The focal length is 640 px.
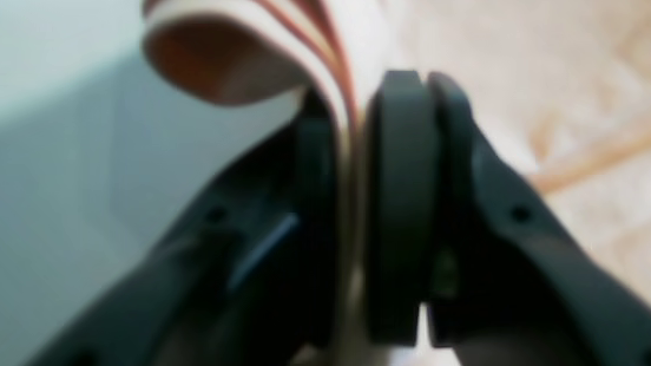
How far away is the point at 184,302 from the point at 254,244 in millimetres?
14

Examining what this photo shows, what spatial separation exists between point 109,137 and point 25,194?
31mm

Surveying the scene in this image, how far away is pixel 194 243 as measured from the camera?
0.08 m

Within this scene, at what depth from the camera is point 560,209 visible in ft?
0.70

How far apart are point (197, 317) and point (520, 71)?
0.567 feet

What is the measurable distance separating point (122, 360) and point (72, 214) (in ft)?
0.51

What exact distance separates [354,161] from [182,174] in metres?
0.12

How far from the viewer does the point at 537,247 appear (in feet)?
0.26

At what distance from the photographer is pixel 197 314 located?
75mm

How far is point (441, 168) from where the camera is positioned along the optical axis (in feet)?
0.32

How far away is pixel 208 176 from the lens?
21.2cm

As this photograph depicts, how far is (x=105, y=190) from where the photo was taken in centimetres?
21.1

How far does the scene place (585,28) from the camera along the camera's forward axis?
21.7 cm

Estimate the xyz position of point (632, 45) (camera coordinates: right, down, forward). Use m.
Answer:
(0.109, -0.049, 0.216)

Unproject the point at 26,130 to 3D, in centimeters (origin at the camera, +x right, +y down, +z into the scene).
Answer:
(-9.4, -1.7, 21.1)

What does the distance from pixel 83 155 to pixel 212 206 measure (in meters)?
0.13

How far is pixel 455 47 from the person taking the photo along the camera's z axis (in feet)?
0.71

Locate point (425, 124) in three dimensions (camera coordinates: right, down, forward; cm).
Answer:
(1.6, -0.9, 9.8)
